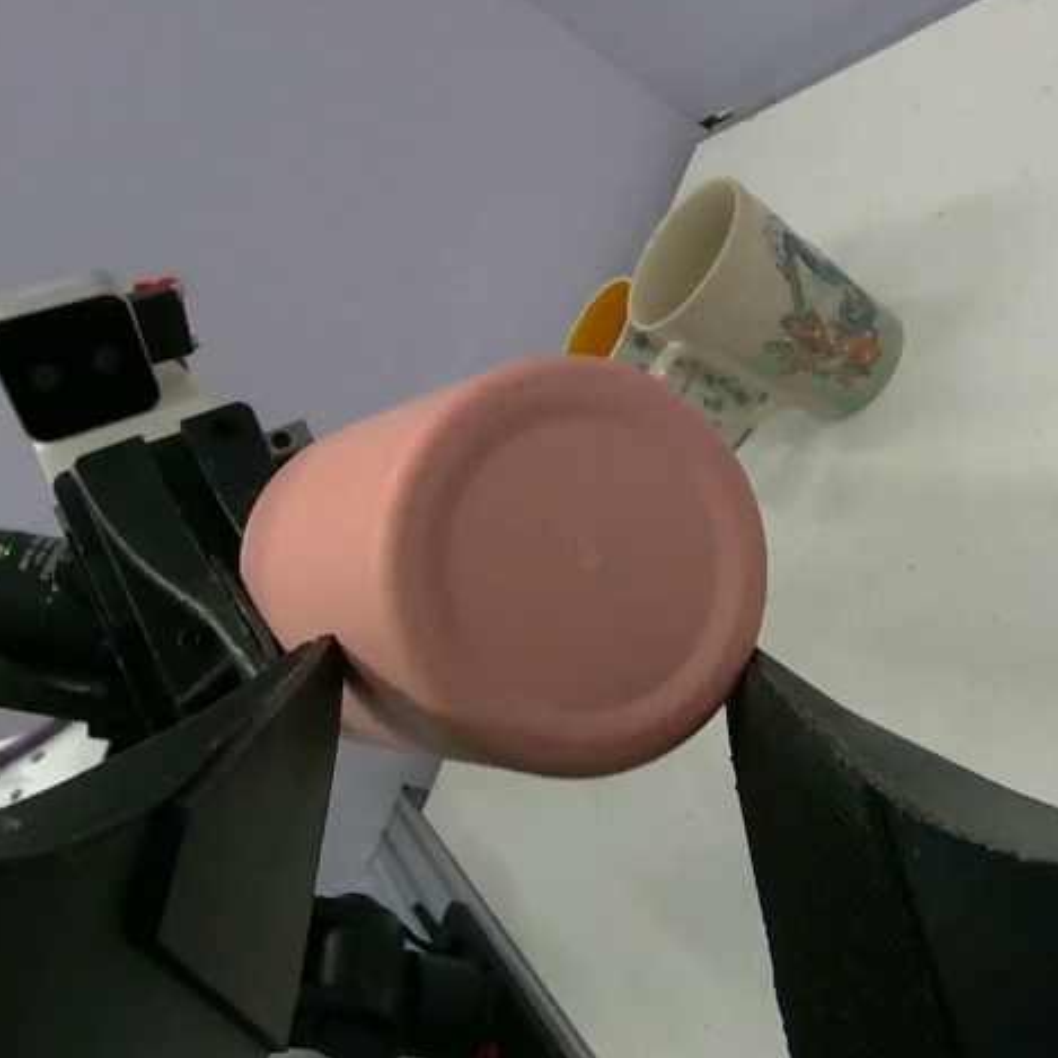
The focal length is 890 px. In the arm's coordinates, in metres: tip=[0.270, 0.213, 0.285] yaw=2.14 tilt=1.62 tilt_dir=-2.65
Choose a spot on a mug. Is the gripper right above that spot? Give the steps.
Mug: at (736, 294)
Spot straight below the gripper: (533, 639)
Gap right in the picture ≈ -0.040 m (measured in the arm's xy plane; from this camera angle, the point appears right of the landing spot)
Gap up in the picture ≈ 0.313 m
Picture right, in the arm's axes = (cos(yaw), sin(yaw)) = (cos(2.14), sin(2.14)) = (-0.539, 0.842)
Picture up, in the arm's axes = (-sin(yaw), cos(yaw)) = (-0.842, -0.539)
Move = gap right × picture right + gap up × picture up = -0.040 × (-0.539, 0.842) + 0.313 × (-0.842, -0.539) = (-0.242, -0.202) m
Target = tip + move = (0.270, 0.213) + (-0.242, -0.202) = (0.028, 0.011) m
Distance to move = √((-0.242)² + (-0.202)²) = 0.315 m
Lined up (within 0.02 m)? 0.315 ≥ 0.02, so no
